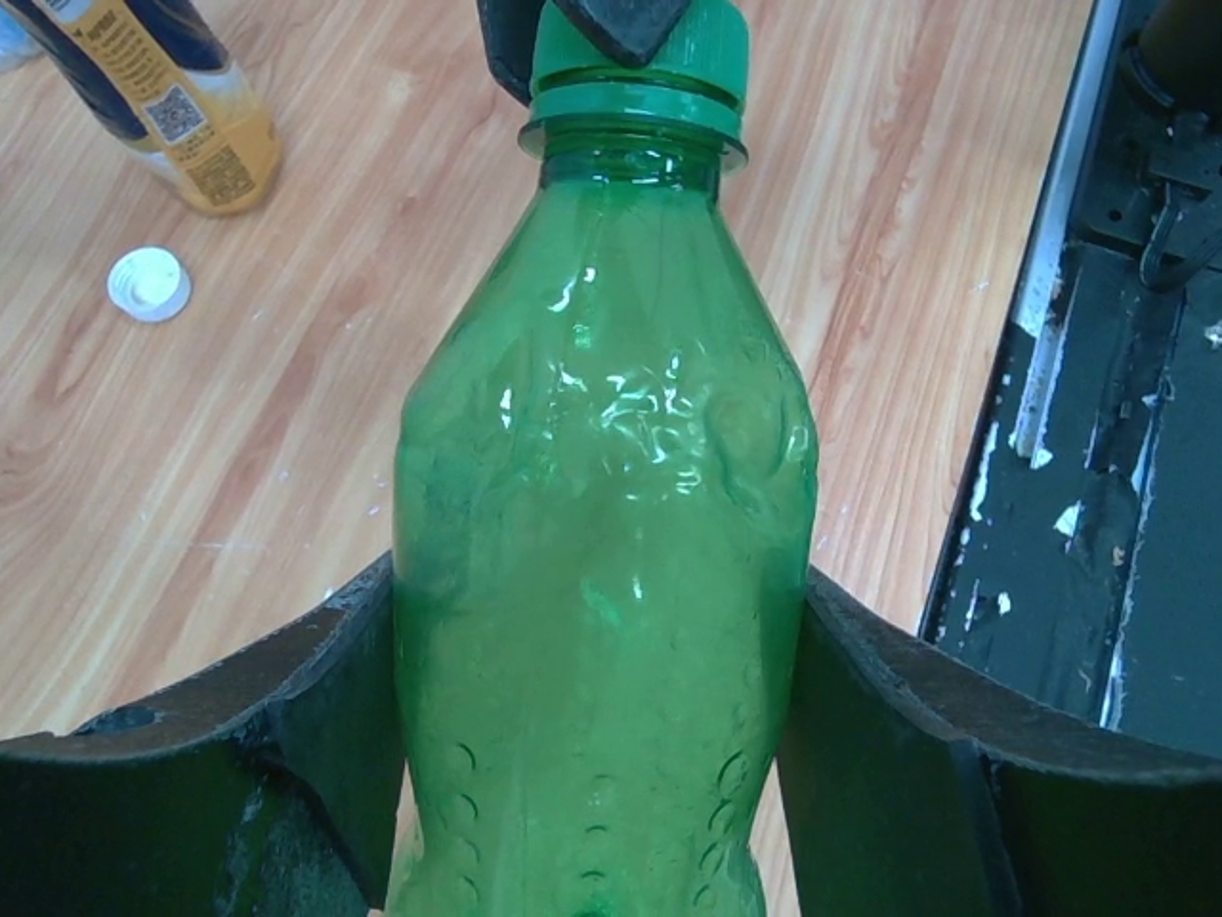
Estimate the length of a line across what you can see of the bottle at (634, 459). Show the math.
True size ≈ 5.6 cm
Endpoints: (396, 456), (818, 462)
Size in pixels = √((818 - 396)² + (462 - 456)²) = 422 px
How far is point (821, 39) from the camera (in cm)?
39.5
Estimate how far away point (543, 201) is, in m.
0.110
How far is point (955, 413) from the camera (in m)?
0.334
